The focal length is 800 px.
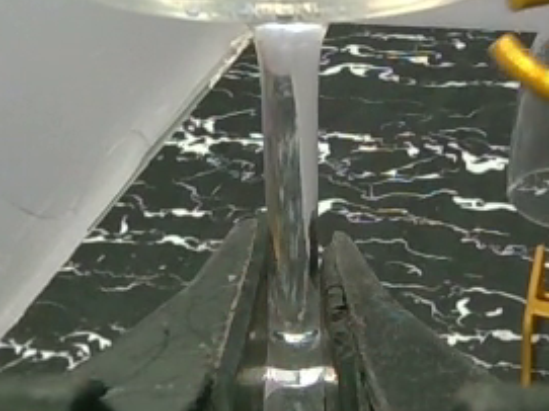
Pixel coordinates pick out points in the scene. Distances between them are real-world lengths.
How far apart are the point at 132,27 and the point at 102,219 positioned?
0.182 metres

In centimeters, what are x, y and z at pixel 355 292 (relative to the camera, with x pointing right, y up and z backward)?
(1.1, -1.2, -11.2)

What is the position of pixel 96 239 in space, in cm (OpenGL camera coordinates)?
(-14.1, -2.7, -63.8)

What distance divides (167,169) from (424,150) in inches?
8.81

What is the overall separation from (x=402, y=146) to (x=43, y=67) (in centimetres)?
29.8

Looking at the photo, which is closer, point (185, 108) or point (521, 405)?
point (521, 405)

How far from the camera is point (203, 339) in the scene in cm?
9.5

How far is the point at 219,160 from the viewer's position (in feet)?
2.291

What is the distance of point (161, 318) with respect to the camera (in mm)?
102

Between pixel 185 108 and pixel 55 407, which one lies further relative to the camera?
pixel 185 108

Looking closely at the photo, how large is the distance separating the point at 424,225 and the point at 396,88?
20.6 cm

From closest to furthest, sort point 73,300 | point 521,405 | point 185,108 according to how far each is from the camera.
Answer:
point 521,405 < point 73,300 < point 185,108

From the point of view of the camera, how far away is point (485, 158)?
0.641 meters

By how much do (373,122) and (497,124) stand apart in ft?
0.354

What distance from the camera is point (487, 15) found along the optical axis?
0.840m

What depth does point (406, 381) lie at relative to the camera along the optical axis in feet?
0.266

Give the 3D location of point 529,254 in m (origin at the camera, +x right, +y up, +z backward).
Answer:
(0.177, -0.034, -0.548)

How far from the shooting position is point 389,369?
3.33 inches

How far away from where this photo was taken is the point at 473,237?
571mm

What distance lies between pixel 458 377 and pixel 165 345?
3.3 centimetres

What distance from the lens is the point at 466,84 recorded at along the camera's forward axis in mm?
735

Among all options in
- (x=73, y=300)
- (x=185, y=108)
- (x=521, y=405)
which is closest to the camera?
(x=521, y=405)
